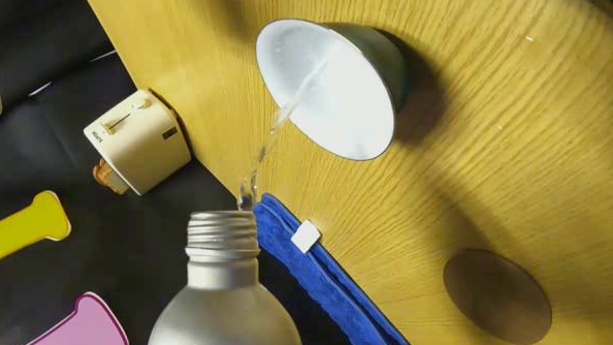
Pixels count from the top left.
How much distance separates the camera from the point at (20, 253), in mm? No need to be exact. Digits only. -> 480
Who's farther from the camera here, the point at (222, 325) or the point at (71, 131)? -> point at (71, 131)
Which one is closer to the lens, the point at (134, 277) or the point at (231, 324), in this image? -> point at (231, 324)
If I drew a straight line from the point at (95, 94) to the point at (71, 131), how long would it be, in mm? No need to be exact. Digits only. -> 100
